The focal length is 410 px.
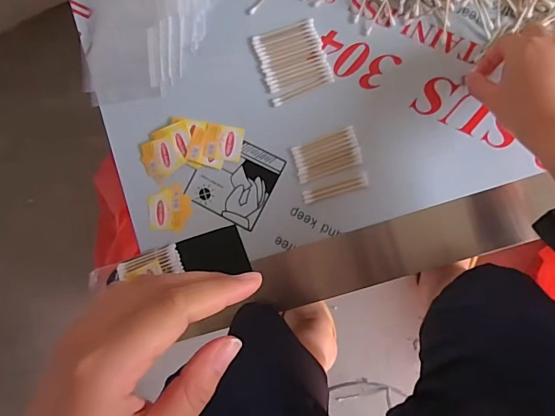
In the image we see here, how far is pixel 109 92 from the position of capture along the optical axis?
1.629 ft

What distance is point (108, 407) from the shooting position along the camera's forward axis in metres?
0.173

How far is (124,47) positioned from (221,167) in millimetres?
190

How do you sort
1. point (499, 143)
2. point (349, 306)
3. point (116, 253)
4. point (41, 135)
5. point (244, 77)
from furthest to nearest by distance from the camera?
point (41, 135)
point (349, 306)
point (116, 253)
point (244, 77)
point (499, 143)

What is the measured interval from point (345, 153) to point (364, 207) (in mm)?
63

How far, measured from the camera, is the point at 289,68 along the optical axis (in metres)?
0.462

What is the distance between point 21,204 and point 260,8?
2.957 feet

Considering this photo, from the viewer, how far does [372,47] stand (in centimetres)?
45.0

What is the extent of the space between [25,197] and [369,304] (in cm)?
89.6

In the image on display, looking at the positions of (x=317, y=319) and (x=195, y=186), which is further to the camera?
(x=317, y=319)

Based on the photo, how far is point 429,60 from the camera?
440 mm

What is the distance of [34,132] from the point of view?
1.054 m

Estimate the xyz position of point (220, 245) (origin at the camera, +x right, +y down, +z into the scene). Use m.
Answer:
(-0.065, 0.042, 0.473)

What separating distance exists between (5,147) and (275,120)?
879 millimetres

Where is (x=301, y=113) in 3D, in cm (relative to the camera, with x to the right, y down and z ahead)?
(2.7, -10.7, 46.1)

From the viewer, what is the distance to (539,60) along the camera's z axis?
1.107 feet

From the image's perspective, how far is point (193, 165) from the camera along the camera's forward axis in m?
0.478

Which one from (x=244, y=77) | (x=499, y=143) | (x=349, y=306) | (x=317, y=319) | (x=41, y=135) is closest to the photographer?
(x=499, y=143)

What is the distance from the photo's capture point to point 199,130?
18.72 inches

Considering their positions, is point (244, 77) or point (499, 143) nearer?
point (499, 143)

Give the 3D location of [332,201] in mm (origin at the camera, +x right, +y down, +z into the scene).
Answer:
(61, -8, 453)

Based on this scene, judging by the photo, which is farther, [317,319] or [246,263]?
[317,319]

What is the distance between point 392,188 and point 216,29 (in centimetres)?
27.4
